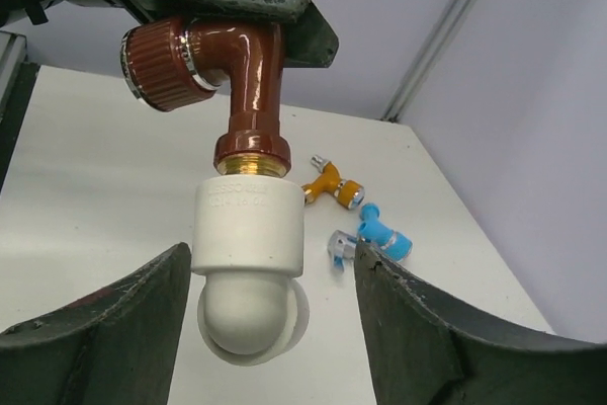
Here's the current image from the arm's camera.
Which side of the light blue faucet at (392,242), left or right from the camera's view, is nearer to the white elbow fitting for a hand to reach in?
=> Left.
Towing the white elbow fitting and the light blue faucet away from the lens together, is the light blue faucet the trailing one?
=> No.
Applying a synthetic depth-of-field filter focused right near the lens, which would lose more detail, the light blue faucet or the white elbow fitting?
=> The light blue faucet.
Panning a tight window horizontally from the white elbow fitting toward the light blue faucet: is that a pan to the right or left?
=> Right.
